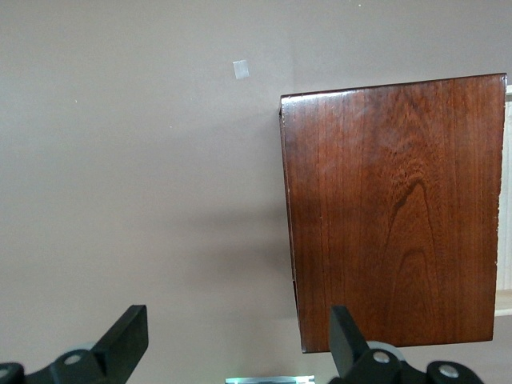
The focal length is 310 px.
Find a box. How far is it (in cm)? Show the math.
Location: (396, 211)
Edges: (391, 85), (412, 345)
Size in the image = sqrt((412 - 391)^2 + (345 - 85)^2) = 261 px
Physical size ≈ 34.2 cm
Depth = focal length * physical size / size in the image = 310 * 34.2 / 261 = 40.6 cm
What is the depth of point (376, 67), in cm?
54.4
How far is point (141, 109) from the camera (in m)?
0.57
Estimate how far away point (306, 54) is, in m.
0.54
